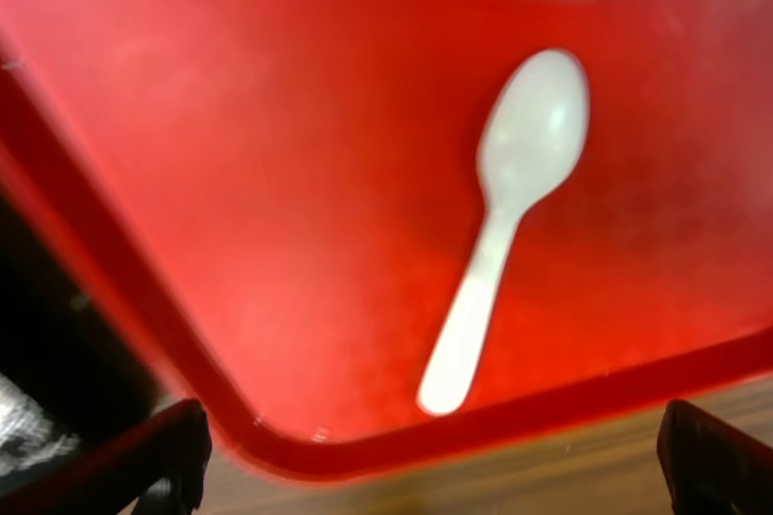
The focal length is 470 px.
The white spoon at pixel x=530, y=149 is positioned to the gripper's right.
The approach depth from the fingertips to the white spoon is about 88mm.
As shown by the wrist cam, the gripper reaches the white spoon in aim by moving up.
